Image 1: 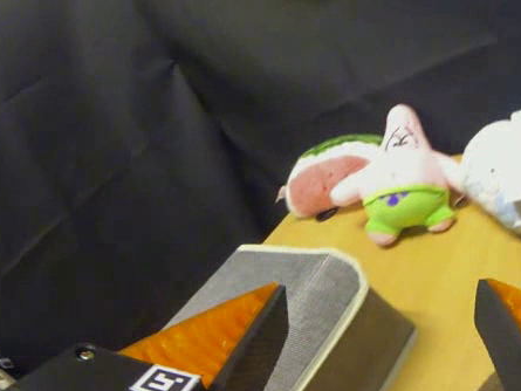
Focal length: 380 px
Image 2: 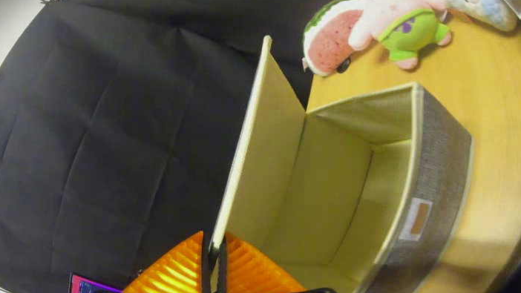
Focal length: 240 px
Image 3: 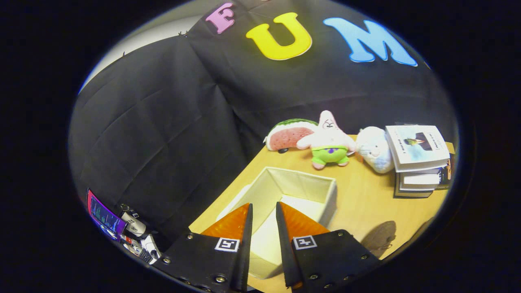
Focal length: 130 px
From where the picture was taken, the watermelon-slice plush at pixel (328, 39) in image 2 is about 19.5 in away.
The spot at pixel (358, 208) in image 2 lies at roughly 14.4 in from the camera.
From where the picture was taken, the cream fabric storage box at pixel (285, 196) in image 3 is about 16.2 in away.
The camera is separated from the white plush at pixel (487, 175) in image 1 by 15.5 in.
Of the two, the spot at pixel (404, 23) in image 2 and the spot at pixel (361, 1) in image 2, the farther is the spot at pixel (361, 1) in image 2.
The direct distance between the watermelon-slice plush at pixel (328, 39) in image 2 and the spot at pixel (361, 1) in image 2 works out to 5.5 in.
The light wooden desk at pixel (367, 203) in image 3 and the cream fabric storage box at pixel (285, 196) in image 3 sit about 10.5 in from each other.
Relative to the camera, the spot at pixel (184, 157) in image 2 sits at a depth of 36.0 in.
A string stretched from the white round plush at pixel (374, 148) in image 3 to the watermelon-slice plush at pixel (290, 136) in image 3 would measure 13.8 in.
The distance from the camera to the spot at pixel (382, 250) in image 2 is 6.1 in.
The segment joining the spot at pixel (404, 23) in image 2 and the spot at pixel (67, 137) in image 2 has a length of 43.3 in.
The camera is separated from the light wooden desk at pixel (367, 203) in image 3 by 10.4 in.
